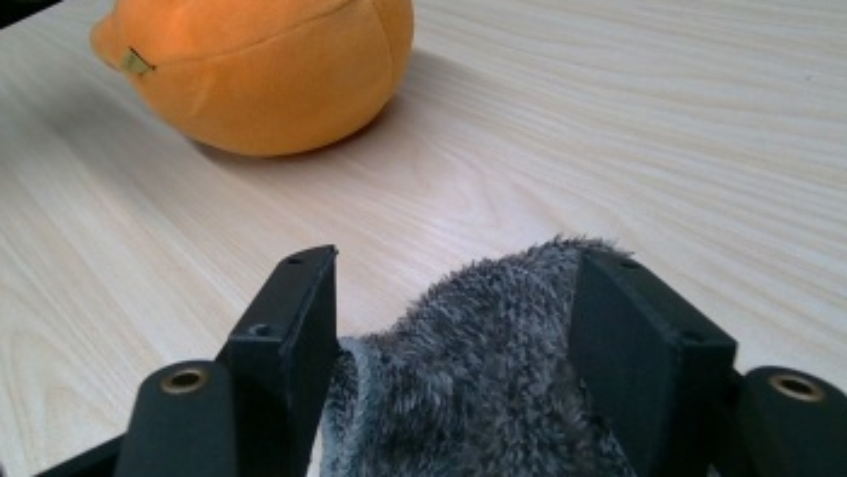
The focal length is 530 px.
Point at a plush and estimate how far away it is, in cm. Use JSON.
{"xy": [255, 44], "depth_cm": 21.3}
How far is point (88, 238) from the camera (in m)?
0.258
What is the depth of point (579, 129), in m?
0.245
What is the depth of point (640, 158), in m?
0.225
